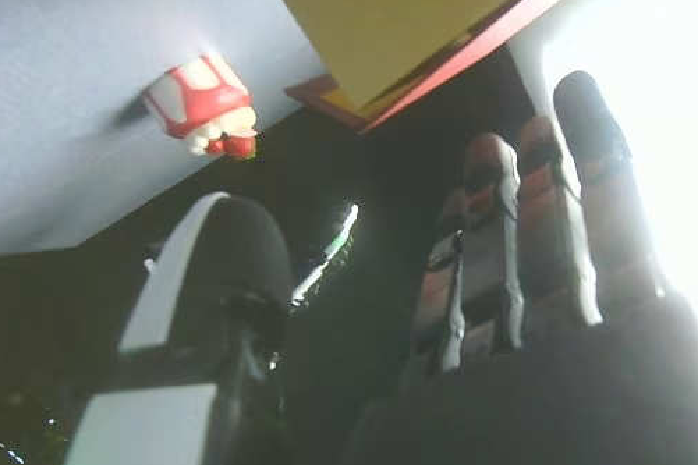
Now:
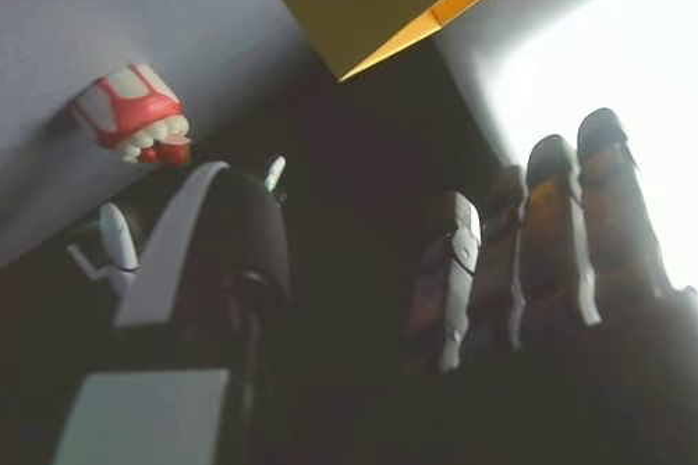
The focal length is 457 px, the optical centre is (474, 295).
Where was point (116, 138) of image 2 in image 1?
[185, 129]
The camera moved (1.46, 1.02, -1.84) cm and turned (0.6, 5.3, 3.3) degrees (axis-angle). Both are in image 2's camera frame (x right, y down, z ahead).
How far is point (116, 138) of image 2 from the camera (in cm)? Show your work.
In image 1: (185, 129)
Lens distortion: small
With the camera's turn undone = (185, 129) rotated by (-0.6, -5.3, -3.3) degrees = (113, 143)
Parallax in y = 143 - 138 = 5 px, too small to triangulate
Depth by eye ≈ 32.8 cm
